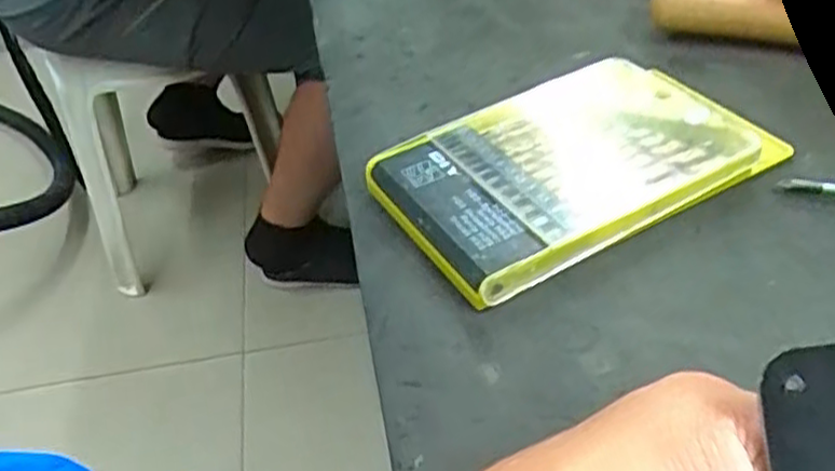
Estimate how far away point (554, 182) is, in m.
0.257
